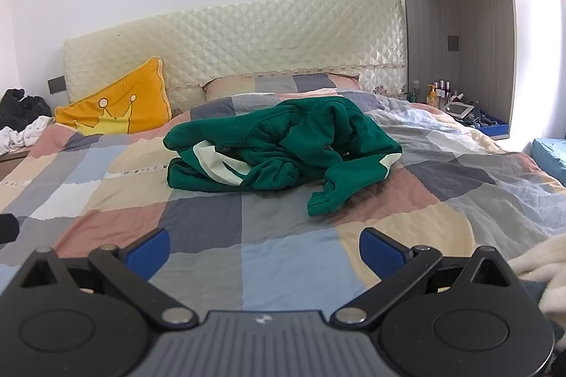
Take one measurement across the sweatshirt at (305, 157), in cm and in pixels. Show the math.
Physical span: about 56.1 cm
Edges: (167, 172), (401, 148)
Span in pixels = sqrt((401 - 167)^2 + (172 - 148)^2) = 235 px
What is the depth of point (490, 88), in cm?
118.2
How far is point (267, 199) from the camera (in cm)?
59.6
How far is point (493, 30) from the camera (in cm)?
104.2
